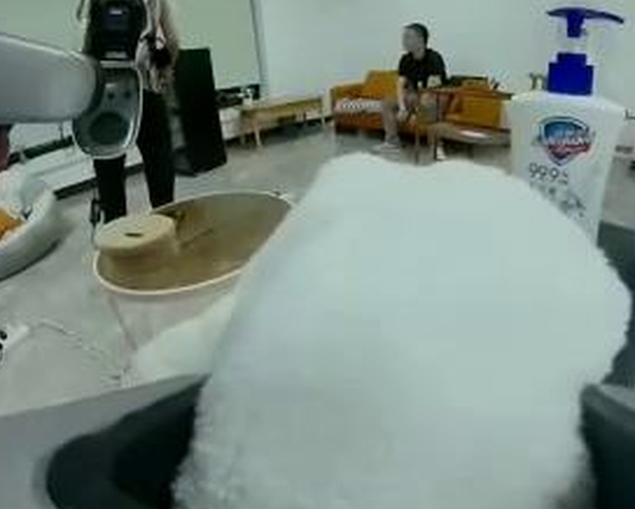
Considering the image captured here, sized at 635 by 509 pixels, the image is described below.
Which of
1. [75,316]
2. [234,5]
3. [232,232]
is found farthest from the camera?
[234,5]

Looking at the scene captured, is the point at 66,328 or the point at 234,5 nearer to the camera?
the point at 66,328

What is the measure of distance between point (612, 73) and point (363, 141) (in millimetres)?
2455

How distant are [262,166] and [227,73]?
1.699m

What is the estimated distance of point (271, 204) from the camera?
4.076ft

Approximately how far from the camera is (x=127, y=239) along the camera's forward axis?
2.879ft

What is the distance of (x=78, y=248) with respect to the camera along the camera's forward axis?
2235 millimetres

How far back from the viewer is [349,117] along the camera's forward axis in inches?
148.88

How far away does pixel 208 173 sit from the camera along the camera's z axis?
3165mm

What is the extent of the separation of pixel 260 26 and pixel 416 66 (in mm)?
2197

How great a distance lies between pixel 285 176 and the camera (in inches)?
113.74

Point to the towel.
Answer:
(416, 437)

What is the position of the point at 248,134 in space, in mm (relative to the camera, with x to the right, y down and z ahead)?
(-822, -1365, 3989)

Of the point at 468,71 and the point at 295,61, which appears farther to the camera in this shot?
the point at 295,61

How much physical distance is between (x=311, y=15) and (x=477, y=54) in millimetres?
2258

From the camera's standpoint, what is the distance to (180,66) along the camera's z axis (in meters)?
2.662

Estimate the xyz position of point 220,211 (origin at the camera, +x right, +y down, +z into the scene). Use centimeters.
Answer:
(-36.4, -15.7, 133.4)

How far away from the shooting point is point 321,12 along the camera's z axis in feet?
13.030
